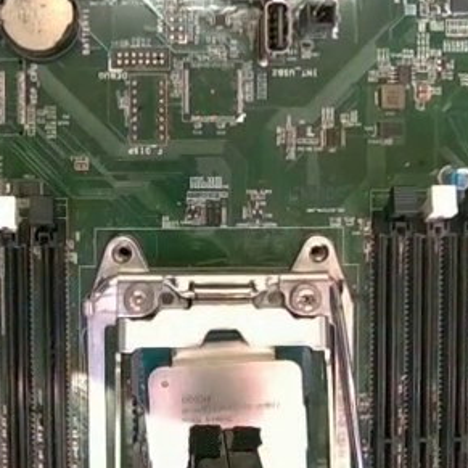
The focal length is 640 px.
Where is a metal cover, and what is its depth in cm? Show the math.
Location: (256, 393)
Edges: (148, 423), (306, 421)
Size in the image = sqrt((306 - 148)^2 + (423 - 421)^2) = 158 px
Real size: about 4.3 cm
Depth = focal length * real size / size in the image = 640 * 4.3 / 158 = 17.4 cm
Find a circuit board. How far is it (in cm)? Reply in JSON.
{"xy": [261, 86], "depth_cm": 18.2}
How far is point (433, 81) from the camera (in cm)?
18.3
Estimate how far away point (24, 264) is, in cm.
17.8
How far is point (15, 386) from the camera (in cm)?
18.0
